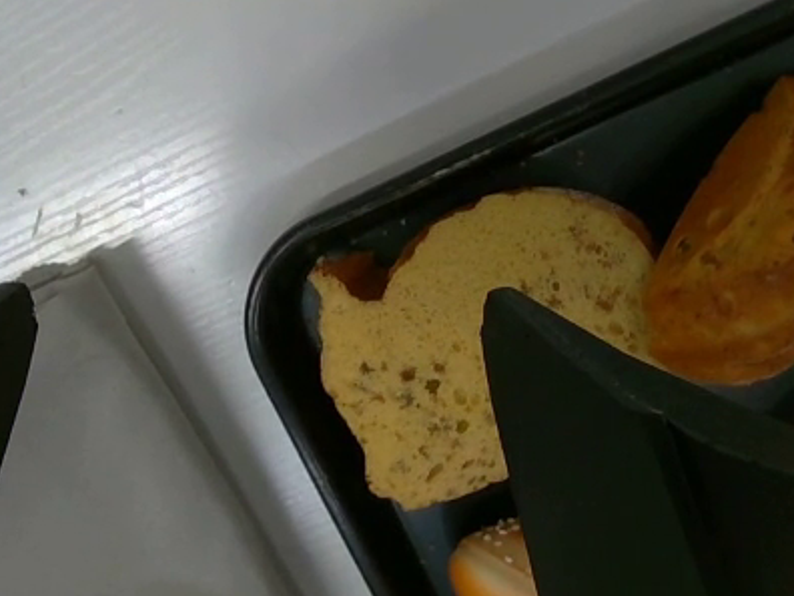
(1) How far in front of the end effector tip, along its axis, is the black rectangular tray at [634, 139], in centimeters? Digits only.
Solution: 9.7
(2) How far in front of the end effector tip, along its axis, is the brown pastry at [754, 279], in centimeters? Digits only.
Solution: 4.0
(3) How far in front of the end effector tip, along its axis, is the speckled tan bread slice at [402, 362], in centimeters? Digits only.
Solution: 4.0
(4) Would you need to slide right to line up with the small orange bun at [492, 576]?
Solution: Yes
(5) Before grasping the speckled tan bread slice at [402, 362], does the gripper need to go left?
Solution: No
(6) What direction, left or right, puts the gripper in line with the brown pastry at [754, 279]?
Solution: right
